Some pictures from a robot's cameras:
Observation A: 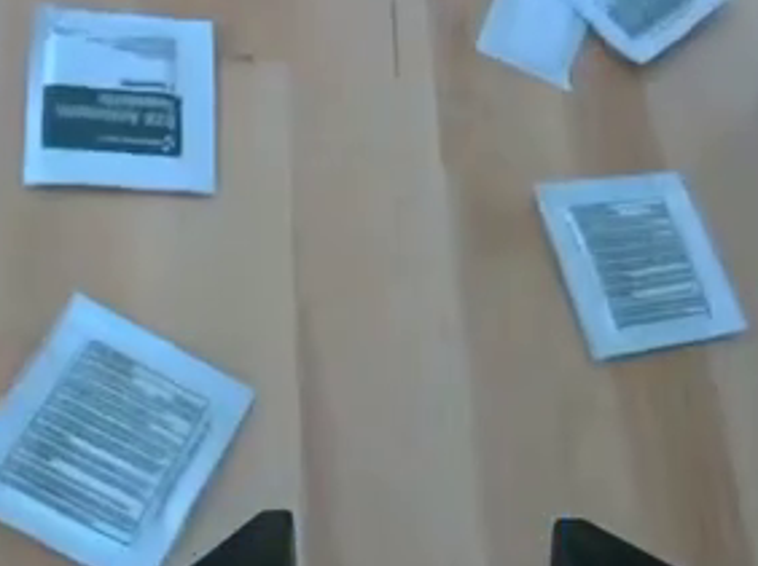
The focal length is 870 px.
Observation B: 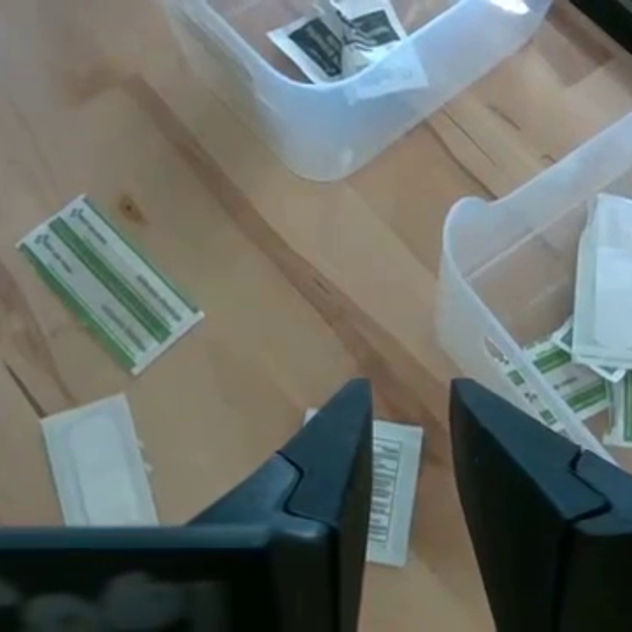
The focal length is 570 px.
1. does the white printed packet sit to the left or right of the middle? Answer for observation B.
left
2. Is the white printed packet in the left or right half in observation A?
left
